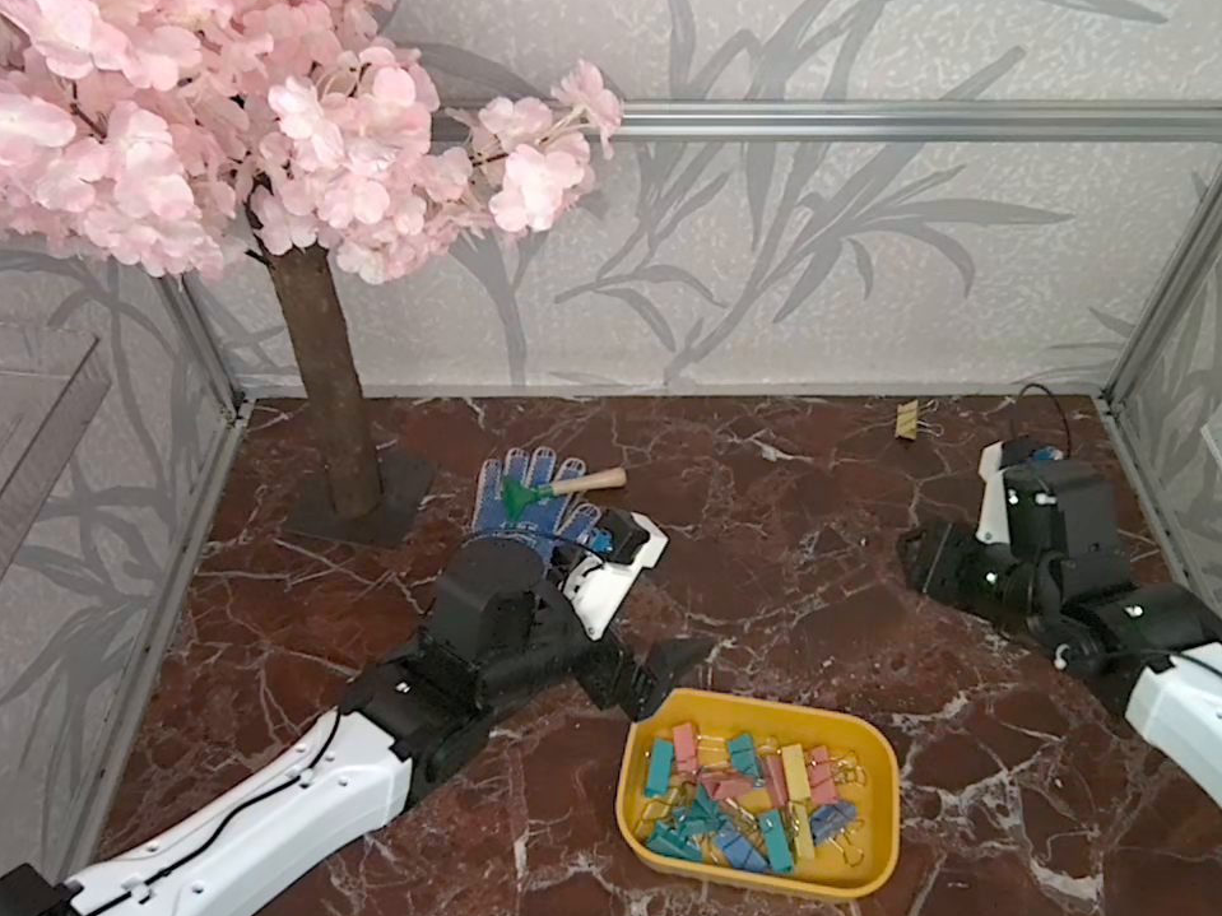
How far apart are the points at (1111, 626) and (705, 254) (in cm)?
69.0
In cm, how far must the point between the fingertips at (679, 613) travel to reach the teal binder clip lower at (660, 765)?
19.9
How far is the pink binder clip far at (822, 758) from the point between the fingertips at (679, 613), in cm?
23.6
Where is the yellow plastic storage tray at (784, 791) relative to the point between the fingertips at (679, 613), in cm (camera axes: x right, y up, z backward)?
10.2, -18.1, -10.1
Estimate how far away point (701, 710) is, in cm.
88.7
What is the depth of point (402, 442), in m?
1.188
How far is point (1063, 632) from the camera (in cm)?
58.1
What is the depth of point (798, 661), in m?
0.990
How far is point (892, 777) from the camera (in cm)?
83.7
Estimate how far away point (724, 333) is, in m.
1.209
